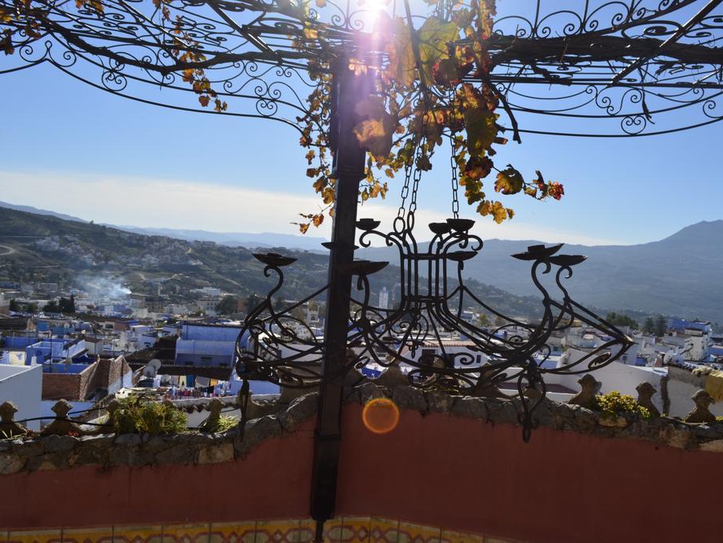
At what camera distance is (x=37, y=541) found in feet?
9.72

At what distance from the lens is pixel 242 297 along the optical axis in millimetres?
61296

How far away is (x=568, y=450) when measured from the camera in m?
3.36

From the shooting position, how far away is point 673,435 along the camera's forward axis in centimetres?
337

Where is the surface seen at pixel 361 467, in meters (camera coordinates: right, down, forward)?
(0.00, 1.02, 3.30)

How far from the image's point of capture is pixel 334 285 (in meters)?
2.55

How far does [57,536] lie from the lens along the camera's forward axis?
118 inches

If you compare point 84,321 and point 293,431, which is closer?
point 293,431

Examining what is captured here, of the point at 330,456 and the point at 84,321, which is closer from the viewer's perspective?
the point at 330,456

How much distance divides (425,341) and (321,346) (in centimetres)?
92

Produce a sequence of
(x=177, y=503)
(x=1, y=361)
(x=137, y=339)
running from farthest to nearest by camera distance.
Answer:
(x=137, y=339), (x=1, y=361), (x=177, y=503)

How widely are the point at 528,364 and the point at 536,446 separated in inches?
58.2

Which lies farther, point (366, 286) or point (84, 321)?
point (84, 321)

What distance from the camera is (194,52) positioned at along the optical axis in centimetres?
304

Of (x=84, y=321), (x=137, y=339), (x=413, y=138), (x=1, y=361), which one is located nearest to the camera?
(x=413, y=138)

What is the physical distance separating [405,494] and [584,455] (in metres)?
0.98

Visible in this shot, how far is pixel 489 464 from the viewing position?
10.9ft

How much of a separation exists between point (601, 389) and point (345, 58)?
34.4 ft

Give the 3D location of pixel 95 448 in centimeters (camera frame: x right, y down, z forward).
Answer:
(-126, 84, 302)

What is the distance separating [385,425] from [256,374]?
1.33m

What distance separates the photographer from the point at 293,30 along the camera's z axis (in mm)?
2656

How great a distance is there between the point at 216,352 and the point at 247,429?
75.8 feet

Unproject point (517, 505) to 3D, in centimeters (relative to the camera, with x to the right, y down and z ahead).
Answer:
(83, 123, 331)
